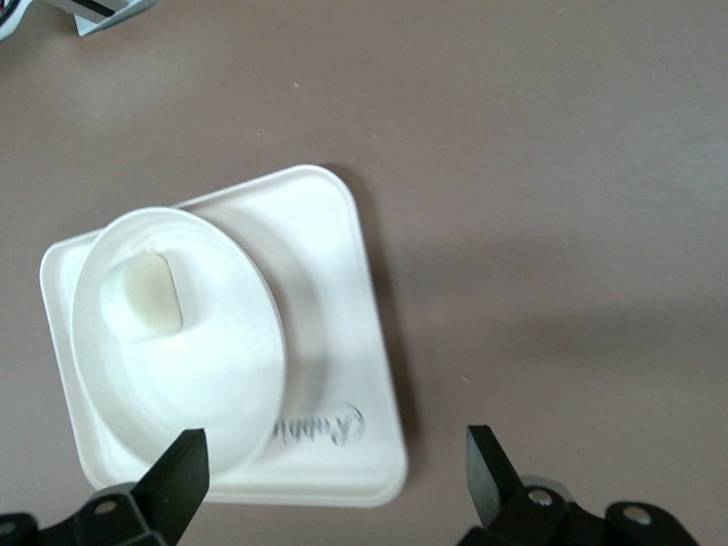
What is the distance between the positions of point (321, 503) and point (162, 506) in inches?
8.02

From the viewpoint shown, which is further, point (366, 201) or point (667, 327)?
point (366, 201)

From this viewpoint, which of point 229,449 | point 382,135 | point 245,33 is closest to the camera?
point 382,135

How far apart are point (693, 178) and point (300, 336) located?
0.233 m

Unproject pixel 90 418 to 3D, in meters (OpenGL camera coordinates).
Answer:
(-0.238, -0.124, -0.376)

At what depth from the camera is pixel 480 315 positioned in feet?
0.827

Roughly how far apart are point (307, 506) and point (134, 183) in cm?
27.4

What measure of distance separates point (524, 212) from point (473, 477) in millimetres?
149

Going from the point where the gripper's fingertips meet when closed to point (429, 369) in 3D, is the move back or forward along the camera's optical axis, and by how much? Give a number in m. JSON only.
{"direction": "forward", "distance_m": 0.102}

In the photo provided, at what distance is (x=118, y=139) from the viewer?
1.119 ft

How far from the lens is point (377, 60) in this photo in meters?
0.260

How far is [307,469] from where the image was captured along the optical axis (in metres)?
0.299

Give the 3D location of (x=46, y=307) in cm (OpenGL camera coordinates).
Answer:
(-29.0, -3.0, -39.4)

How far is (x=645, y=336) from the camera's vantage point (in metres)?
0.223

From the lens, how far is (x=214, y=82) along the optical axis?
30.4cm

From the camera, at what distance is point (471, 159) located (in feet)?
0.806

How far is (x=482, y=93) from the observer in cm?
24.0

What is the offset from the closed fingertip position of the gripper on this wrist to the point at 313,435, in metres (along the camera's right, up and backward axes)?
(-0.025, -0.048, -0.130)

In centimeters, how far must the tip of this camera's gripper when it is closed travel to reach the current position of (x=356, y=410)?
12.0

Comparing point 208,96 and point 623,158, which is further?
point 208,96

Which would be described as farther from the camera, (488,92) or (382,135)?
(382,135)

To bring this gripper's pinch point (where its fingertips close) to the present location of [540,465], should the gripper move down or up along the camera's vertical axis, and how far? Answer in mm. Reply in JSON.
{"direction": "down", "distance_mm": 49}

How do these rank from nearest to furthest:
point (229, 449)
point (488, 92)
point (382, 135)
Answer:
point (488, 92), point (382, 135), point (229, 449)

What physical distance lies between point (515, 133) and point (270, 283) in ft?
0.582

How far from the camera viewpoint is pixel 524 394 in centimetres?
24.7

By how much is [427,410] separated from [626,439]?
0.107 metres

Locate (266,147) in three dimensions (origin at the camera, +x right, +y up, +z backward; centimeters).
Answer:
(-6.7, 8.5, -29.3)
